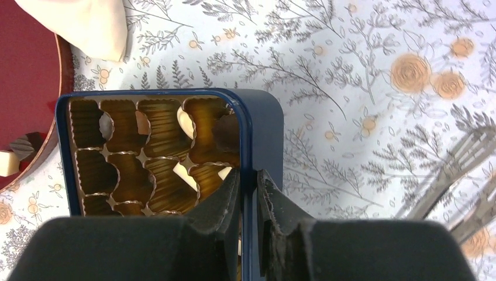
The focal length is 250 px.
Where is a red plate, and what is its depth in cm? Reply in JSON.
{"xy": [37, 74], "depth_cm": 28.6}
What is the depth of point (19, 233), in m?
0.303
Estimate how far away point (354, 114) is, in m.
0.264
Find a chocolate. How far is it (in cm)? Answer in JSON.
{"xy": [26, 146], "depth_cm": 27.7}
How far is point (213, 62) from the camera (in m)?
0.274
